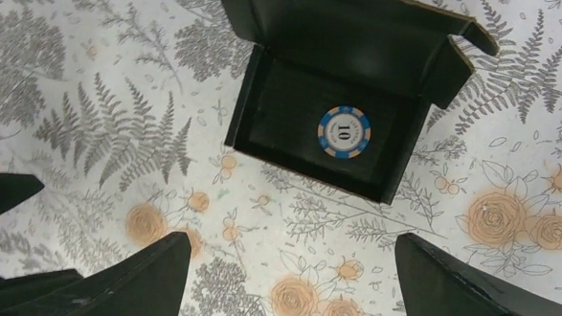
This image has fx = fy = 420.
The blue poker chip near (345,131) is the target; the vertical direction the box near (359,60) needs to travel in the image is down.
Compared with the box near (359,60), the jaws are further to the left in the image.
